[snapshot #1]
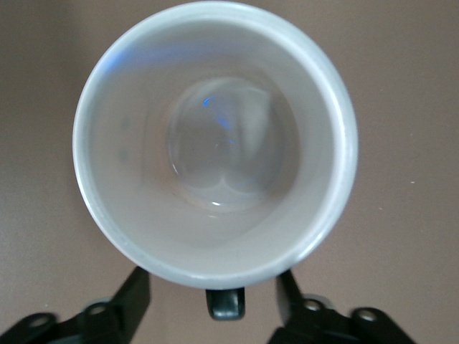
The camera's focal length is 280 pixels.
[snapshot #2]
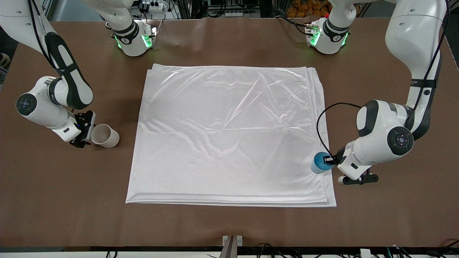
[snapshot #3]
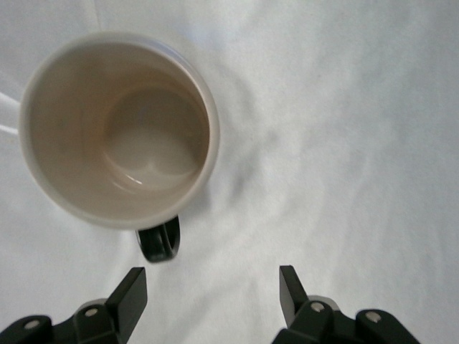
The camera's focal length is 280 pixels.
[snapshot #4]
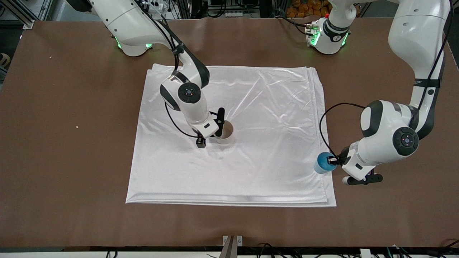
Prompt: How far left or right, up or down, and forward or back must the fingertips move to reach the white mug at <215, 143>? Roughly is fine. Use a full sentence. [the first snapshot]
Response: The gripper-frame move from the fingertips to the white mug at <215, 143> is 0.00 meters to the right, 0.08 meters up and 0.02 meters forward.

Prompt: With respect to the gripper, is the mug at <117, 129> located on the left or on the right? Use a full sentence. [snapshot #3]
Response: To reach the mug at <117, 129>, the hand has to go left.

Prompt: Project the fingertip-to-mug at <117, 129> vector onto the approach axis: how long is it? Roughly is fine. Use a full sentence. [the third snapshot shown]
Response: The approach-axis offset between the TCP and the mug at <117, 129> is 0.06 meters.

